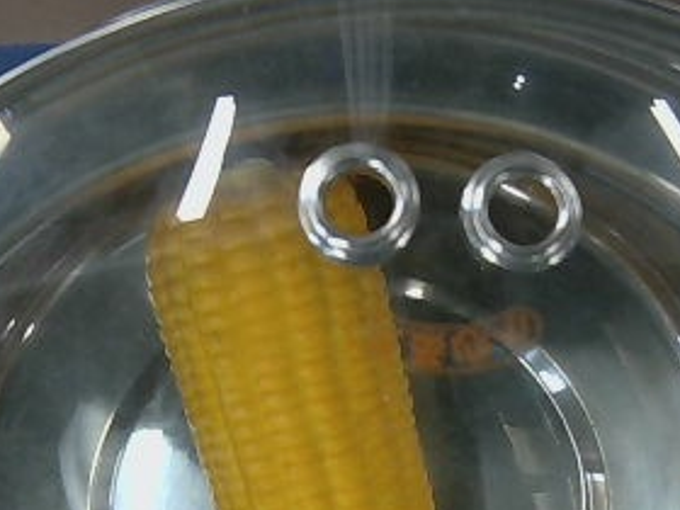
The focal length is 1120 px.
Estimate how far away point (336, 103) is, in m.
0.191
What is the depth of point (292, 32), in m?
0.178
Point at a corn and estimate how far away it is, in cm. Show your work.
Location: (280, 336)
Edges: (193, 429), (401, 372)
Size in the image = √((401 - 193)² + (429 - 372)²) = 216 px
True size ≈ 4.6 cm
Depth = focal length × true size / size in the image = 1120 × 4.6 / 216 = 23.9 cm
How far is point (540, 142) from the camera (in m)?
0.200
